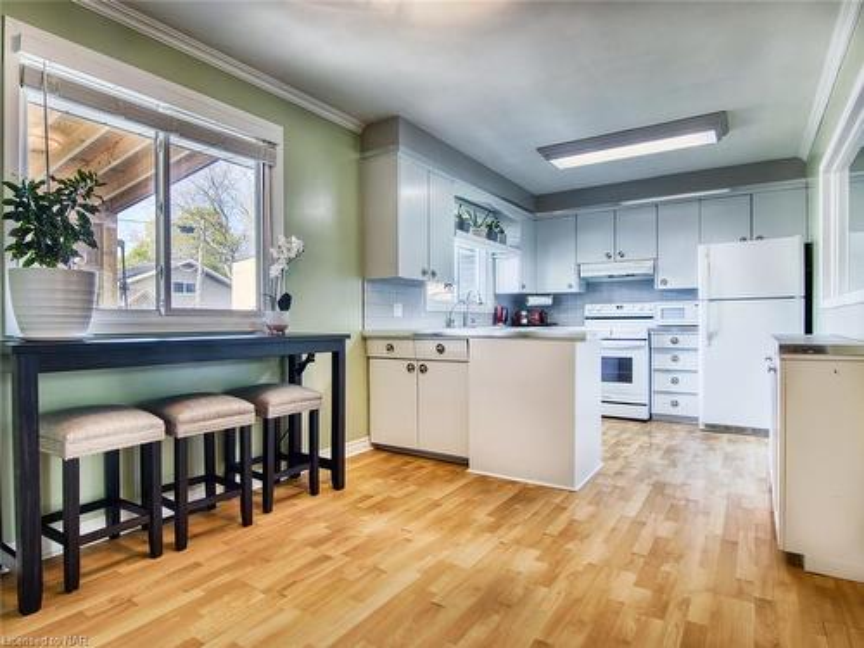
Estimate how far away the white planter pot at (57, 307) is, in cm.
182.3
